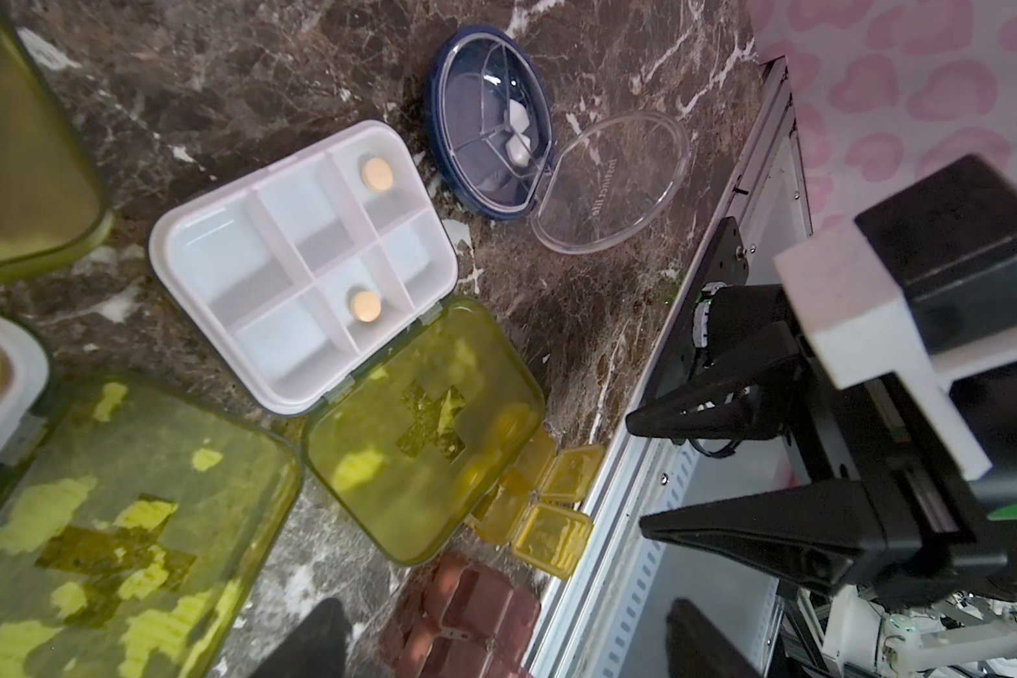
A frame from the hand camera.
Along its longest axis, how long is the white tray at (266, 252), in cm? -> 9.3 cm or so.
